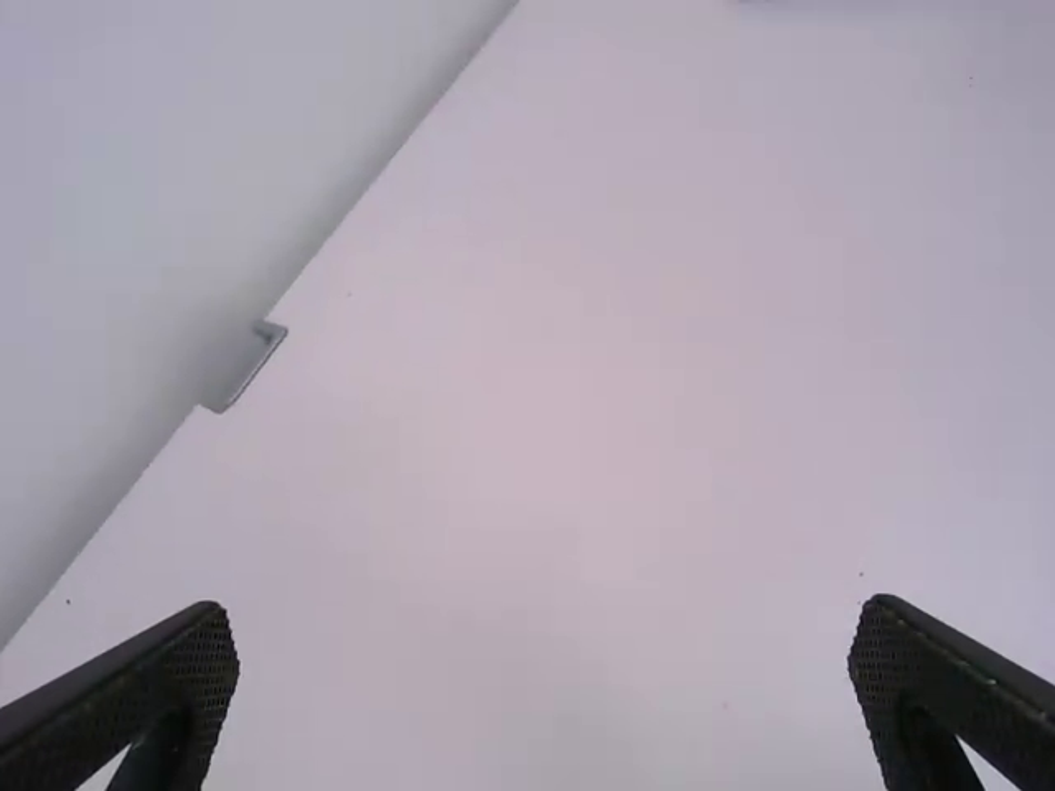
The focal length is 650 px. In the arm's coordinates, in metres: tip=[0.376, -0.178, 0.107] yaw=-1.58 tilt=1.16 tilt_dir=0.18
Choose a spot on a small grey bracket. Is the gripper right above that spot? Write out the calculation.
Small grey bracket: pixel (272, 333)
Where the gripper would land: (727, 771)
Gap right in the image: about -0.235 m
Gap up in the image: about 0.253 m
Image right, in the arm's axes = (cos(yaw), sin(yaw)) = (cos(-1.58), sin(-1.58)) = (-0.009, -1.000)
Image up, in the arm's axes = (-sin(yaw), cos(yaw)) = (1.000, -0.009)
Move = gap right * image right + gap up * image up = -0.235 * (-0.009, -1.000) + 0.253 * (1.000, -0.009) = (0.255, 0.233) m
Target = tip + move = (0.376, -0.178) + (0.255, 0.233) = (0.631, 0.055) m
Length of the move = sqrt(0.255^2 + 0.233^2) = 0.345 m
Lined up (within 0.02 m)? 0.345 >= 0.02, so no
